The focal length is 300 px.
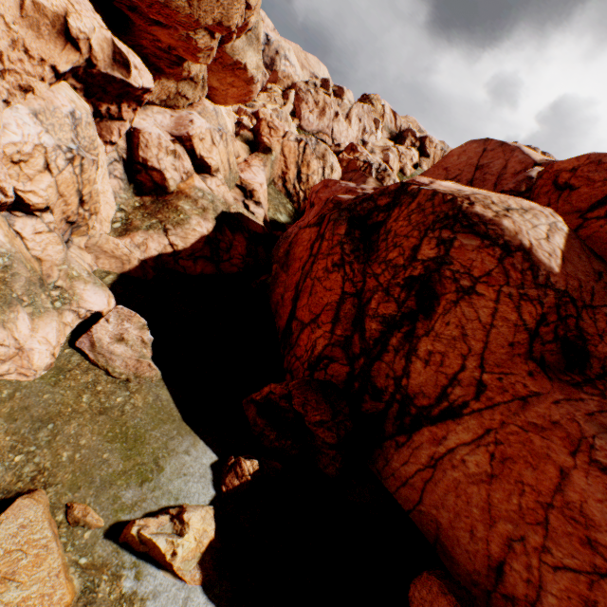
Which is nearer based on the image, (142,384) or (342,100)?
(142,384)

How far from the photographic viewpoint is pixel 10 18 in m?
8.84

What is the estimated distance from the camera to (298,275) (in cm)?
1786

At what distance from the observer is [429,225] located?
1269cm

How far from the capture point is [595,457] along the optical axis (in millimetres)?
9438

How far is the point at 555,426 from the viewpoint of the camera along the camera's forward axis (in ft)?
33.0

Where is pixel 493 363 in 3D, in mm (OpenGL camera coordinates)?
(7166, -2270, -11438)

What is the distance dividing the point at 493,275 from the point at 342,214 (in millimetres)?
7734

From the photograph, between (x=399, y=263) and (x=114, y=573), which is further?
(x=399, y=263)

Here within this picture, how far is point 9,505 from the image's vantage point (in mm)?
7785

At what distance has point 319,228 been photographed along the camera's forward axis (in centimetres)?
1780

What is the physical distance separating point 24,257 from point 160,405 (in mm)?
7253

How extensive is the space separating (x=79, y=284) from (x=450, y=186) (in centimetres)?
1795

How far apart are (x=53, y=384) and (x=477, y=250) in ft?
53.3

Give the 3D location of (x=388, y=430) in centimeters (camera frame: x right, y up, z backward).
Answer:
(372, -555, -1331)

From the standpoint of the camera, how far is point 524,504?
32.4ft

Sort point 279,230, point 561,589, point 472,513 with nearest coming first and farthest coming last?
point 561,589 < point 472,513 < point 279,230

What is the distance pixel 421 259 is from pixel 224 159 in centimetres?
1961

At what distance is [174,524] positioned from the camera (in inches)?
336

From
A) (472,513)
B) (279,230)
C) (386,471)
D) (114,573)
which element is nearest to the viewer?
(114,573)

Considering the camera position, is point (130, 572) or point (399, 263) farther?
point (399, 263)

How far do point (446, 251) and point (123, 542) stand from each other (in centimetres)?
1404

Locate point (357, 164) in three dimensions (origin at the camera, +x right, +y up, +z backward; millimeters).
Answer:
(7730, 20044, -43781)
